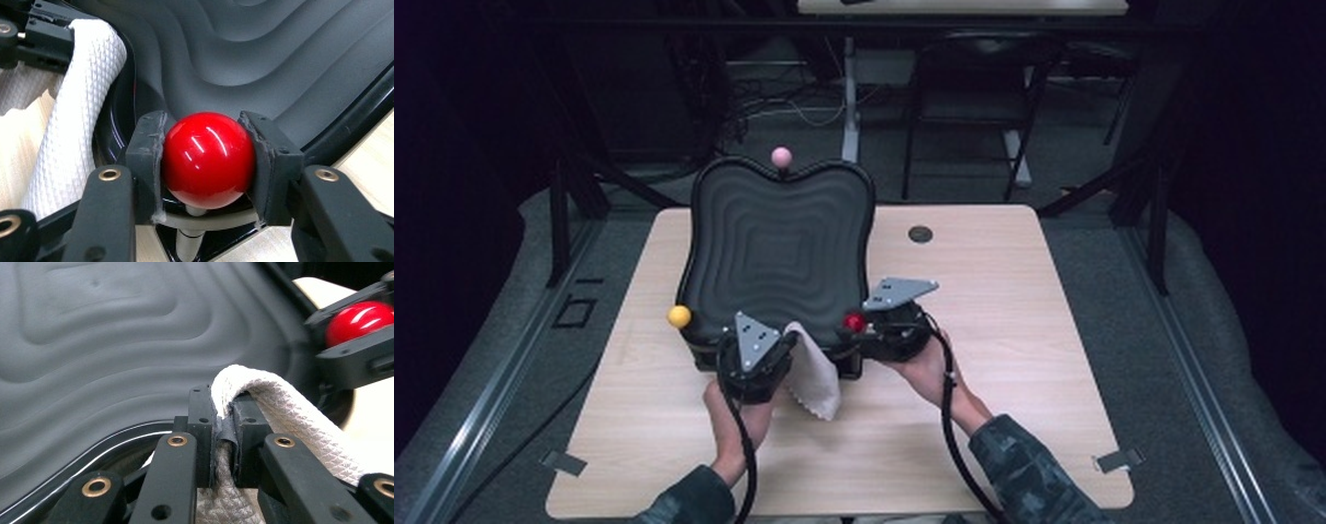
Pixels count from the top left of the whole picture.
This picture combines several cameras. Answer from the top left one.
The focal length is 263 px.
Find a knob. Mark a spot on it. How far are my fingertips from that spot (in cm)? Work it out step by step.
Where the fingertips would meet: at (199, 132), depth ≈ 11.2 cm
Knob: at (210, 159), depth ≈ 6.9 cm
Ahead = object depth - fingertip depth = 6.9 - 11.2 = -4.3 cm
Right of the fingertips ≈ -0.1 cm
Down from the fingertips ≈ 0.5 cm
Distance = sqrt(ahead^2 + right^2 + down^2) = sqrt((-4.3)^2 + (-0.1)^2 + 0.5^2) = 4.3 cm
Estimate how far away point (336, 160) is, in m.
0.092
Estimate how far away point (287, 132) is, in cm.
11.1
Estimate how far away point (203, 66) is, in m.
0.151
